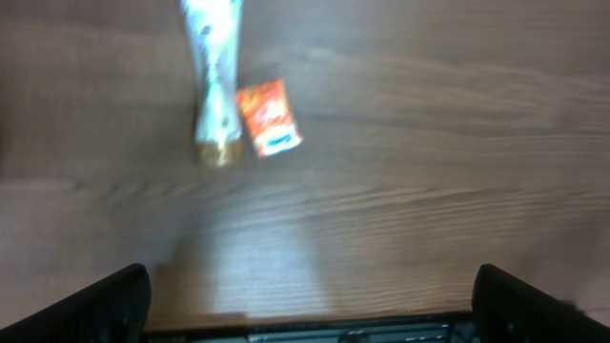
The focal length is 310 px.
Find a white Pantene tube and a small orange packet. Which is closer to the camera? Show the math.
White Pantene tube: pixel (213, 15), depth ≈ 28.3 cm
Small orange packet: pixel (272, 125), depth ≈ 33.3 cm
Comparison: 28.3 < 33.3
Closer to the camera: white Pantene tube
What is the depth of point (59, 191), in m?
0.342
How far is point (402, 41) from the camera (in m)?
0.361
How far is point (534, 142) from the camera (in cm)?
42.8
